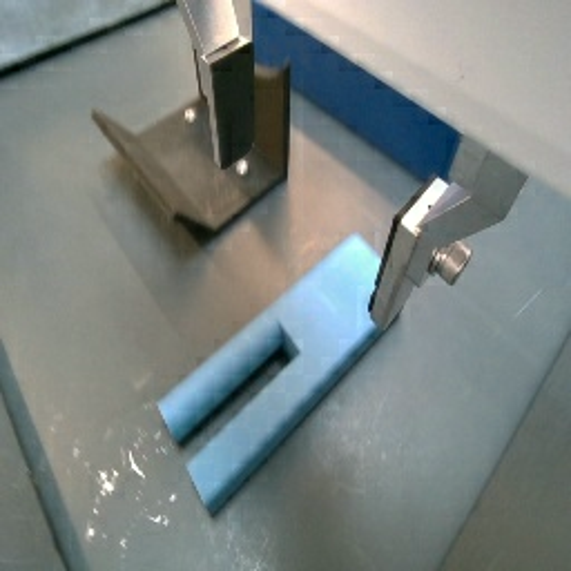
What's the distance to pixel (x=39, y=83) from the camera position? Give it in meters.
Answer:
0.364 m
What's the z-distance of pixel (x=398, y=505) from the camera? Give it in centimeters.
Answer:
18.0 cm
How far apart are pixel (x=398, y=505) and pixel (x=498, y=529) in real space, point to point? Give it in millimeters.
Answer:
44 mm
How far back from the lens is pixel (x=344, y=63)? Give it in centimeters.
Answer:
29.9 cm
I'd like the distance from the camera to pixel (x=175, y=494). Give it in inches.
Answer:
7.2 in
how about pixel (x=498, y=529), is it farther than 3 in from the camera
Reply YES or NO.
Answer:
YES
